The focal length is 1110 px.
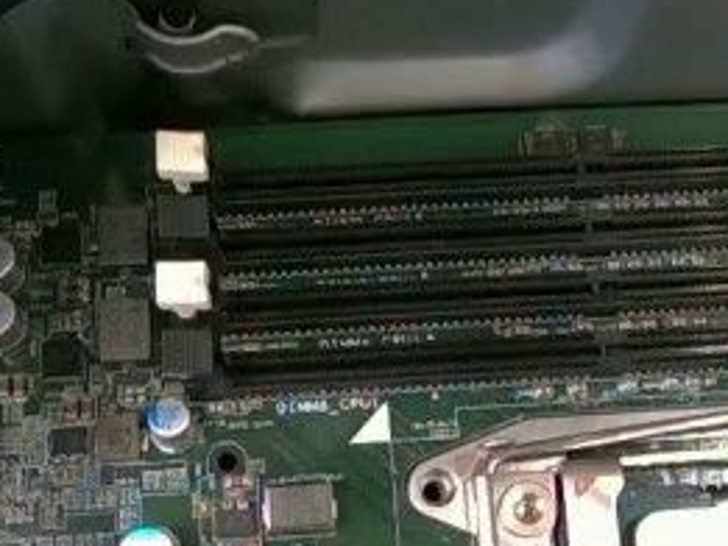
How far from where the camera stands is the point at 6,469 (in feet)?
0.548

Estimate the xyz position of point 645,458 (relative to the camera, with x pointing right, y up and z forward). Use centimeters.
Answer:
(4.3, -2.8, 16.7)

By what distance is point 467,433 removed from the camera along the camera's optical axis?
0.172m

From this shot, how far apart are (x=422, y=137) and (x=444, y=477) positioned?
5.7 centimetres

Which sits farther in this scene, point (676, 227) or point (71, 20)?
point (676, 227)

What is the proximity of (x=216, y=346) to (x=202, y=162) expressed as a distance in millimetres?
27

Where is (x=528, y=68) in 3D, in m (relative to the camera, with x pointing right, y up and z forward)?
(0.027, 0.033, 0.186)

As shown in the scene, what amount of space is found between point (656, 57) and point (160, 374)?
0.308ft

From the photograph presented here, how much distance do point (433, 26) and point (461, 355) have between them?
0.051 m

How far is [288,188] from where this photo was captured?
180 mm

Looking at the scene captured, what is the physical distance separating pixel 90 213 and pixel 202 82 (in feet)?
0.091

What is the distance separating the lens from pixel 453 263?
0.588ft

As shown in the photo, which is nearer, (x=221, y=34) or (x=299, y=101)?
(x=221, y=34)

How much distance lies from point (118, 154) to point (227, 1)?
0.116ft

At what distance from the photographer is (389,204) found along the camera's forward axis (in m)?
0.182

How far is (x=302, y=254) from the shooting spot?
0.580 ft

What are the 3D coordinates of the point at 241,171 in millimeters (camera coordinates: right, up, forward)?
(-20, 16, 182)

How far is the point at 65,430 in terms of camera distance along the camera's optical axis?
0.169 meters

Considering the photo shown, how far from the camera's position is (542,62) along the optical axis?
0.185 m

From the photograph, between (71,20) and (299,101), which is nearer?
(71,20)

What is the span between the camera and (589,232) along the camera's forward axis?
181mm
